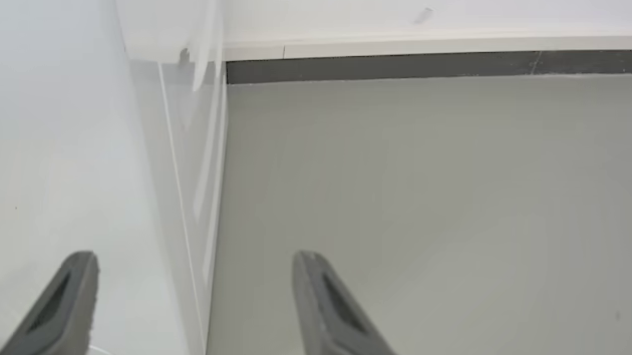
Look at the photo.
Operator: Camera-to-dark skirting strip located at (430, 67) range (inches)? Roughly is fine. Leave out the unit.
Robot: 36
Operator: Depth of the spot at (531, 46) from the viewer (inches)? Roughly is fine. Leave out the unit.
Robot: 36
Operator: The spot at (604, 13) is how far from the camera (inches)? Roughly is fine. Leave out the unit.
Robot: 35
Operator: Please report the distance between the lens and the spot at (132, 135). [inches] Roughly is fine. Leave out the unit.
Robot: 9
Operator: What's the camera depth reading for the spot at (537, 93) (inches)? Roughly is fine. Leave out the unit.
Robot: 36
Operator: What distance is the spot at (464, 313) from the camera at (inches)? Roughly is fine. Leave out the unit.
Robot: 23
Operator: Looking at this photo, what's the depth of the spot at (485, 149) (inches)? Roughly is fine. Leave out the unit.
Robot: 32
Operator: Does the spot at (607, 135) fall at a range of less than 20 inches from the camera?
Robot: No.
